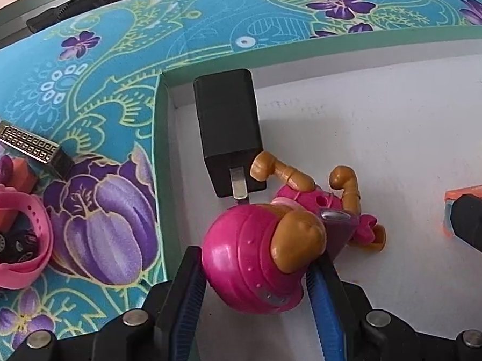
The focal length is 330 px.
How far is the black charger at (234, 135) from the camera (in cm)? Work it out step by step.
Actual size ≈ 2.7 cm
Opposite edges: (200, 141), (260, 132)
Size in the image = sqrt((260 - 200)^2 + (141 - 132)^2) = 61 px
Distance from the camera = focal length * actual size / size in the image = 330 * 2.7 / 61 = 14.6 cm
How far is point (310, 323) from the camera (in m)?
0.13
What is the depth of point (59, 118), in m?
0.22
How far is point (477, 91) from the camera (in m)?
0.20
